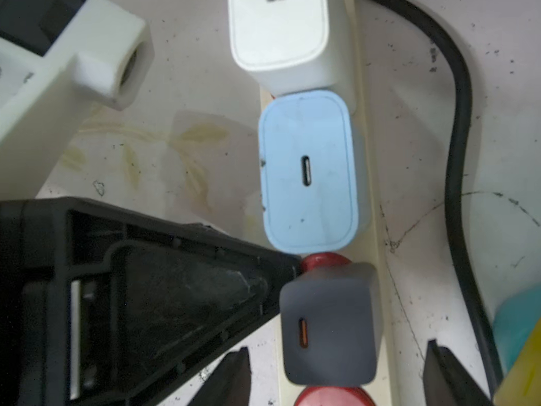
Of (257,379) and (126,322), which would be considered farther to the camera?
(257,379)

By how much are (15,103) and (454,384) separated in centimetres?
14.1

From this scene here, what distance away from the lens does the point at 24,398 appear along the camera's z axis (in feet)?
0.32

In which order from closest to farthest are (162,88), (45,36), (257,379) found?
(45,36), (257,379), (162,88)

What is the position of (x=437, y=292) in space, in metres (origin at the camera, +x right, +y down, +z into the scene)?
(0.076, 0.038, 0.149)

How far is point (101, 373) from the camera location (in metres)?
0.11

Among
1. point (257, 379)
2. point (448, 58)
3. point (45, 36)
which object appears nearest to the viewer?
point (45, 36)

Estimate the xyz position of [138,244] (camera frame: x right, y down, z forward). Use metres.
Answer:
(-0.039, 0.011, 0.115)

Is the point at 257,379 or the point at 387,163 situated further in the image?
the point at 257,379

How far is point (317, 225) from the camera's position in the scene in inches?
3.77

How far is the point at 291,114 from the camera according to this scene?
0.10 metres

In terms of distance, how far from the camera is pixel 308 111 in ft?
0.32

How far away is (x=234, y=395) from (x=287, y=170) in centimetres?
5.4

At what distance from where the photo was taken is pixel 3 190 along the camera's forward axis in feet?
0.40

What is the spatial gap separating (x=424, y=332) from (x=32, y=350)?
13.8 centimetres

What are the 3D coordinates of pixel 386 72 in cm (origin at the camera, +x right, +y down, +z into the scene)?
(5.7, -6.0, 15.9)

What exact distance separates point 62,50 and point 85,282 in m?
0.07

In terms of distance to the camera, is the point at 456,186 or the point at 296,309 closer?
the point at 296,309

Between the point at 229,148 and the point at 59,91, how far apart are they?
0.08 metres

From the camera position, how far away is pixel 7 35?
0.12 metres

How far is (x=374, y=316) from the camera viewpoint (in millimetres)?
103

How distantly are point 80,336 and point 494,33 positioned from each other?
0.19 meters

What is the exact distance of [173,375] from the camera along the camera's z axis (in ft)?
0.38
